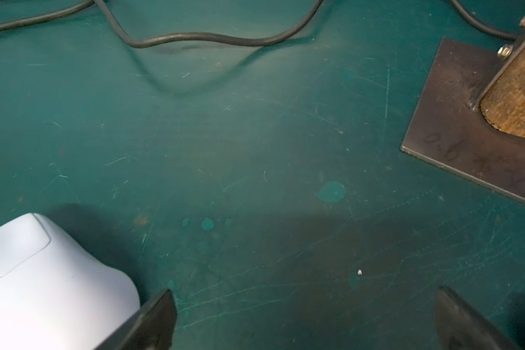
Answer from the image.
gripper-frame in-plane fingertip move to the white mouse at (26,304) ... left: 0.13 m, down: 0.02 m
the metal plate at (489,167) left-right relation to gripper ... right
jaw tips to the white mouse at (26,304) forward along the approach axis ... 0.02 m
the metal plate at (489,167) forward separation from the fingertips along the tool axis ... 0.11 m
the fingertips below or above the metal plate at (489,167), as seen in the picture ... below
